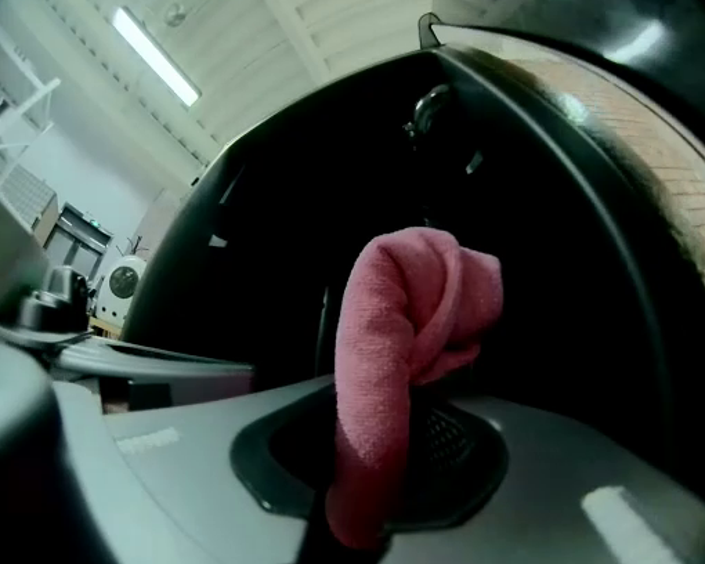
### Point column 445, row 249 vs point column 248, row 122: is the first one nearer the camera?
Yes.

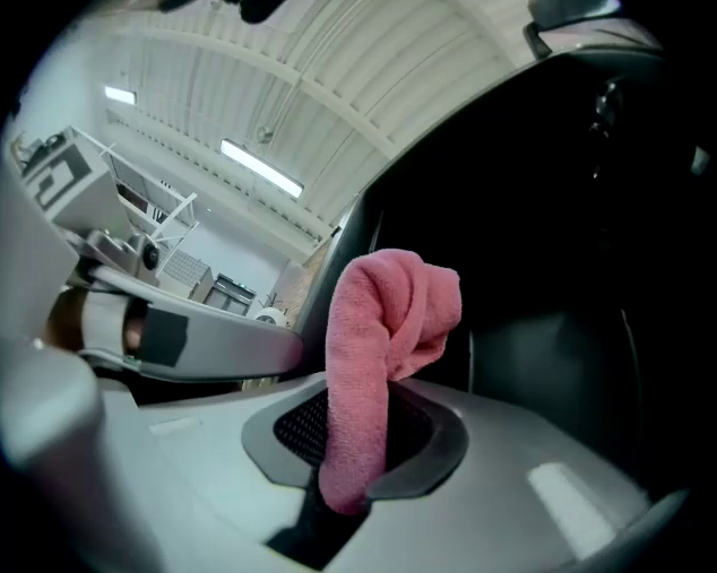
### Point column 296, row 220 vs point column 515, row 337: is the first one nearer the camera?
No.

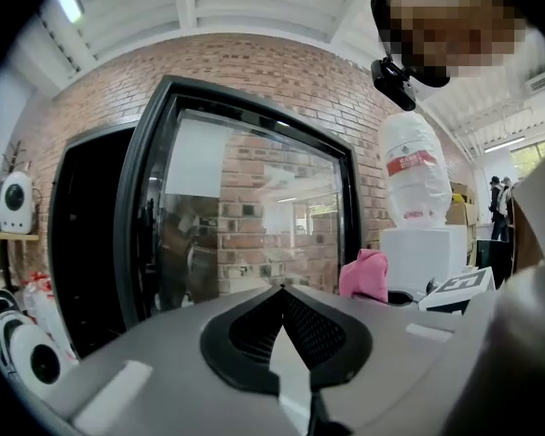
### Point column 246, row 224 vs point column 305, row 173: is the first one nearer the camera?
Yes.

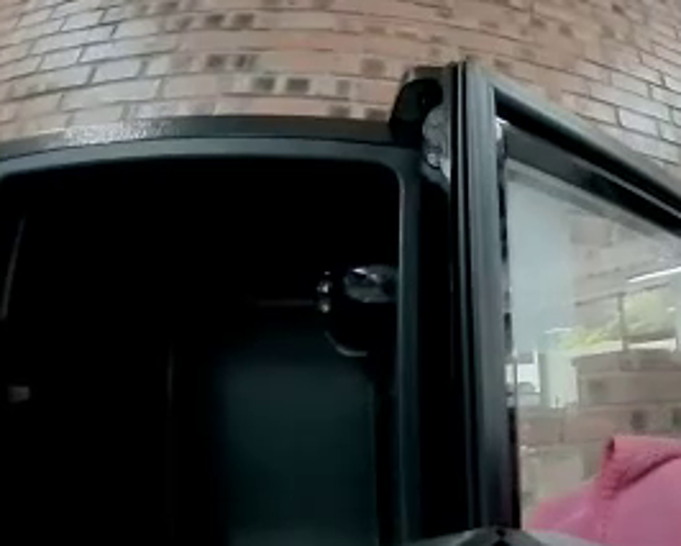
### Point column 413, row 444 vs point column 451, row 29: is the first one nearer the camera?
Yes.

